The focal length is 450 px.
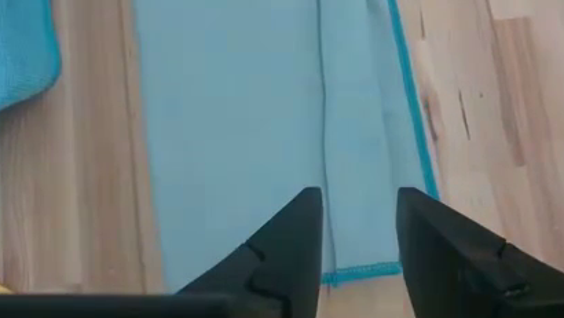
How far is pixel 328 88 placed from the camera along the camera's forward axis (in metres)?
0.265

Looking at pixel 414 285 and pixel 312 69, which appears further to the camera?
pixel 312 69

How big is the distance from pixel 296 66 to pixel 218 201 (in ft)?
0.302

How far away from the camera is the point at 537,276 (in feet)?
0.202

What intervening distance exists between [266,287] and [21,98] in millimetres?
250

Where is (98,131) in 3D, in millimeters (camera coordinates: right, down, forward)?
(-108, -17, 272)

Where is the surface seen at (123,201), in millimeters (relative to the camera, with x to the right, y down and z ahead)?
(-91, 24, 267)

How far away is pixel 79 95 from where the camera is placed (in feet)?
0.902

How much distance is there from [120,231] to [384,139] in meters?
0.161

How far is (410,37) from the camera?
26.5cm

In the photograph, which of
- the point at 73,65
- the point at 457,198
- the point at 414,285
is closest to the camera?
the point at 414,285

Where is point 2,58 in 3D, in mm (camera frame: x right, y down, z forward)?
(-154, -56, 254)

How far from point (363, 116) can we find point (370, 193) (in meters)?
0.045

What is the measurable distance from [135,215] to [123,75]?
0.084 metres

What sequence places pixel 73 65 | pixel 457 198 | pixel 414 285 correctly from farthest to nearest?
pixel 73 65 → pixel 457 198 → pixel 414 285

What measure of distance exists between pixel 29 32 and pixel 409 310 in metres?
0.270

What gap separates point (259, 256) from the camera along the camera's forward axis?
71mm

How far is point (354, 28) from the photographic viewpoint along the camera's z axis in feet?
0.878

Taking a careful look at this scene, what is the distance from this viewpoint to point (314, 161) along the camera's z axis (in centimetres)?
26.1

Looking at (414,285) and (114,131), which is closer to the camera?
(414,285)

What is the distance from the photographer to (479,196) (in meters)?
0.253

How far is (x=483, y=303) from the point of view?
0.200ft

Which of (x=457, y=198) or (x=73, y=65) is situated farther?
(x=73, y=65)
